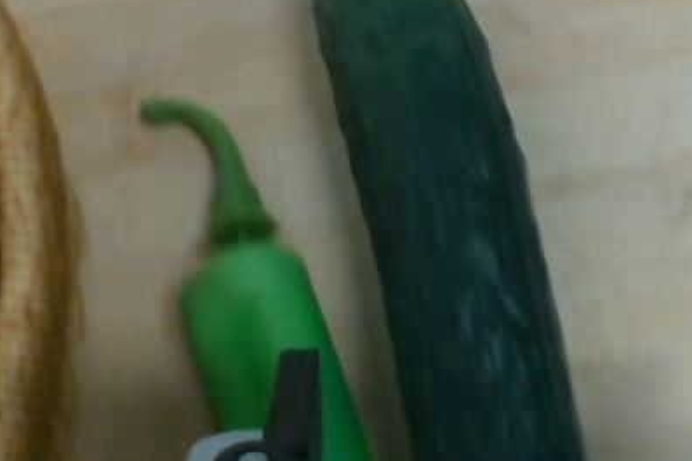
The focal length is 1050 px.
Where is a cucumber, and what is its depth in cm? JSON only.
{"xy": [437, 160], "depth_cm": 21.2}
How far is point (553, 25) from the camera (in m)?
0.266
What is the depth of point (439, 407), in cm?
20.4
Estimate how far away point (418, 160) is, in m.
0.213
